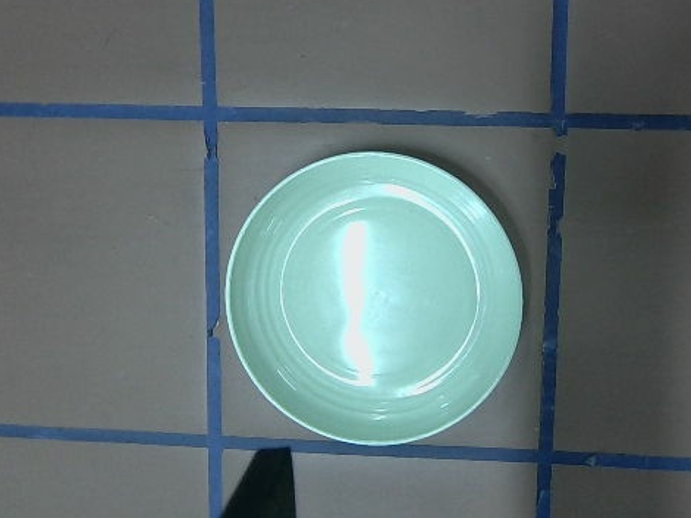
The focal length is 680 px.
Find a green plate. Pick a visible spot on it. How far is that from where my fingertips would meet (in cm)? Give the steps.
Where the fingertips would meet: pixel (495, 460), depth: about 16.0 cm
Green plate: pixel (373, 298), depth: about 47.7 cm
Forward = object depth - fingertip depth = 47.7 - 16.0 = 31.7 cm
Right of the fingertips: about -6.2 cm
Down from the fingertips: about 0.2 cm
Total distance = sqrt(forward^2 + right^2 + down^2) = sqrt(31.7^2 + (-6.2)^2 + 0.2^2) = 32.3 cm
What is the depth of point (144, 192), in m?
0.483
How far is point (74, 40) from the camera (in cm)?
47.2
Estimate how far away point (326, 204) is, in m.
0.465
